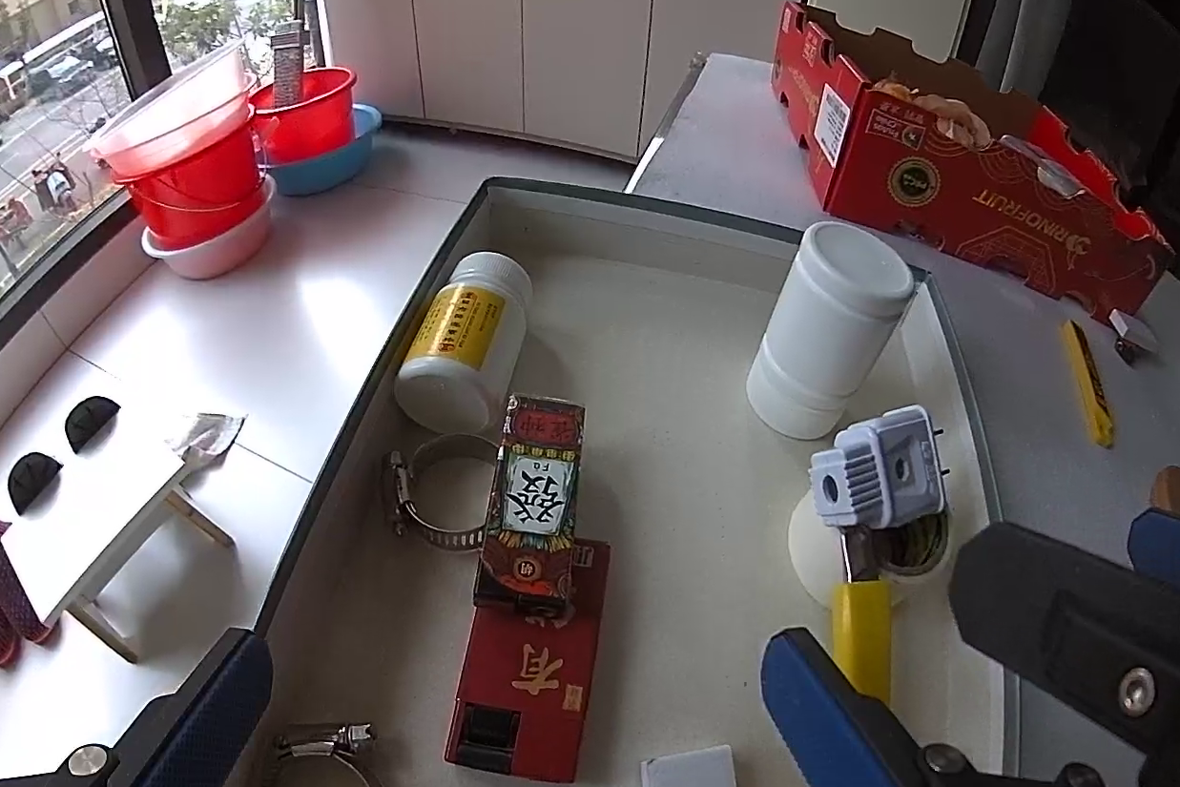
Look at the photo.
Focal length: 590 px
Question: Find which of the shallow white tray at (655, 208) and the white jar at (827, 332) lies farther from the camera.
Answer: The shallow white tray

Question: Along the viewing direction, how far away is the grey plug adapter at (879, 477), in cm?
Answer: 13.1cm

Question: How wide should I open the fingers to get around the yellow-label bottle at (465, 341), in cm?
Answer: 3.3cm

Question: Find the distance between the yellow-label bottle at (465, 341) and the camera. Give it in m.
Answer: 0.175m

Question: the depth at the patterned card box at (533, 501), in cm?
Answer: 15.7cm

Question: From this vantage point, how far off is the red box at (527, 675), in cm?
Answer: 14.1cm

